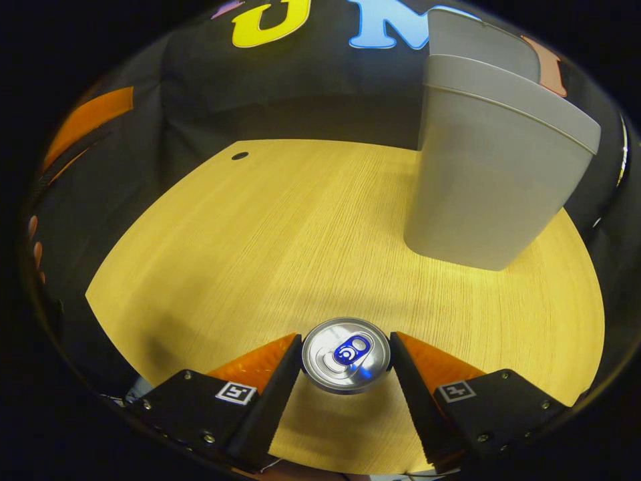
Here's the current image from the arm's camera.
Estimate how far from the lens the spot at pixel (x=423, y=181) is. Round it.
19cm
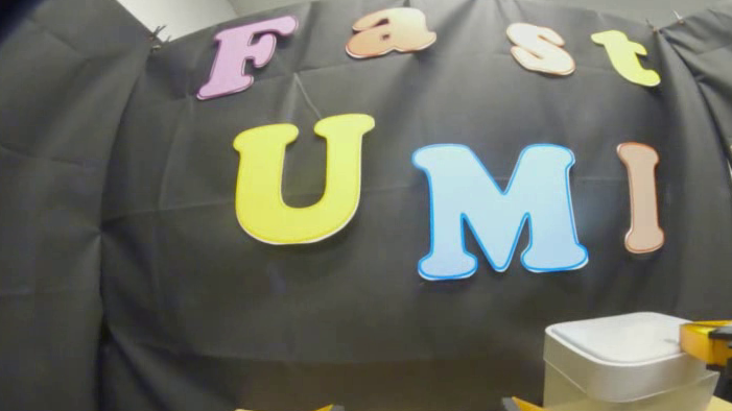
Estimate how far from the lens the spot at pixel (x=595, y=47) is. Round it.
85cm
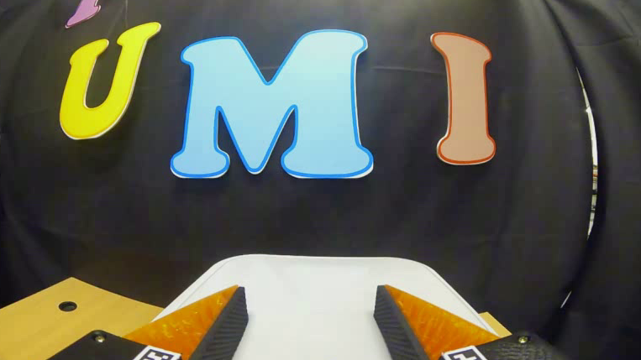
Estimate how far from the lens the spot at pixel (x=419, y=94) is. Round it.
43cm
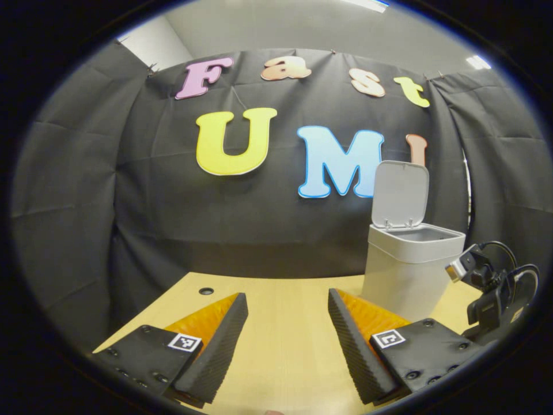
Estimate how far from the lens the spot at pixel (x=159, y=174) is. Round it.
75cm
